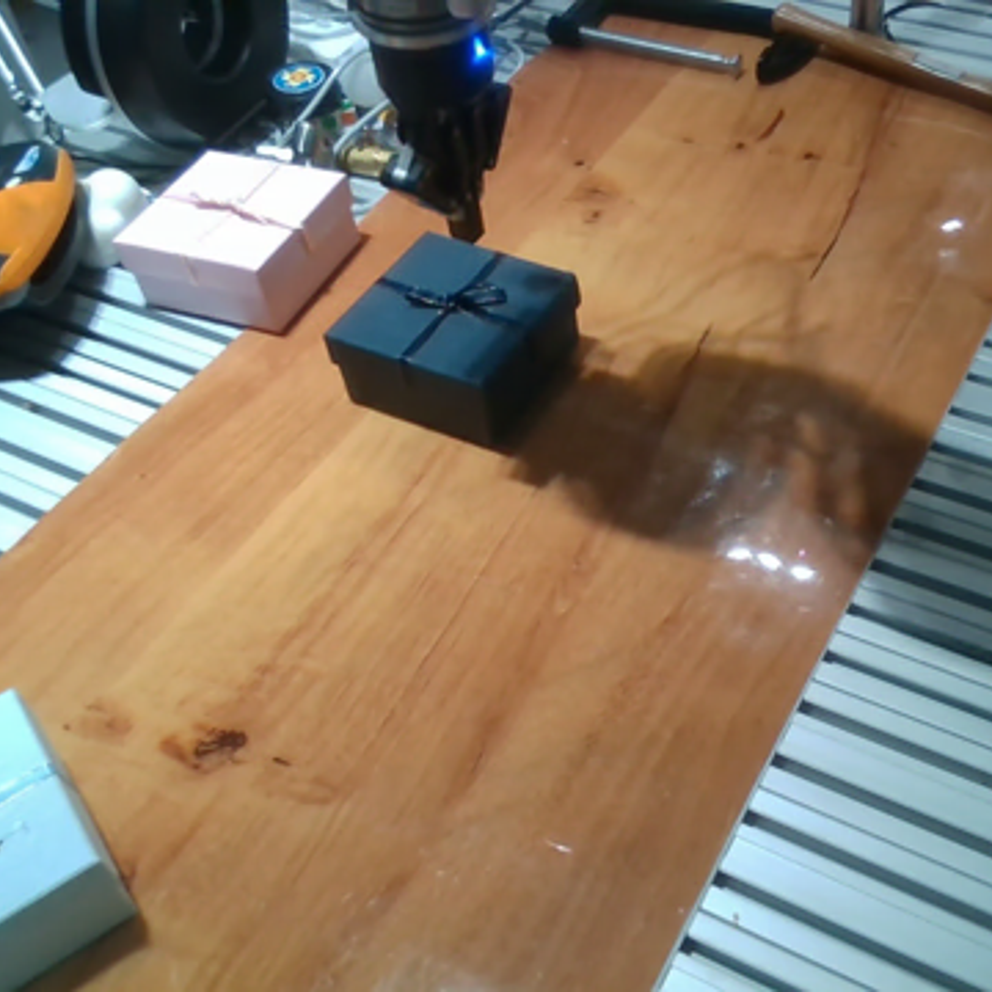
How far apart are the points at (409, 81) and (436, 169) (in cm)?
8.3
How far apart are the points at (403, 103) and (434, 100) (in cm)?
2.1
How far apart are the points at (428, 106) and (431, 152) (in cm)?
3.7
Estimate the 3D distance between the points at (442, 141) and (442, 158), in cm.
1.2
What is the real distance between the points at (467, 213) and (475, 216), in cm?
2.2
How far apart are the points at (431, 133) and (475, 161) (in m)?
0.059
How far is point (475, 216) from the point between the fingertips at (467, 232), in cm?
1.6
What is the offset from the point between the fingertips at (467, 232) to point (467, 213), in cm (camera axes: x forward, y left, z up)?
-3.2, -0.5, 0.7
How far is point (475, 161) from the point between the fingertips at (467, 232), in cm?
6.5
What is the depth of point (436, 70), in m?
0.777
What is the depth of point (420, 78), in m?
0.781
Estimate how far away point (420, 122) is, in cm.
80.6
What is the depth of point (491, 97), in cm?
87.9
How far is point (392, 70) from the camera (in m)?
0.784
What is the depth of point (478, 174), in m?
0.883
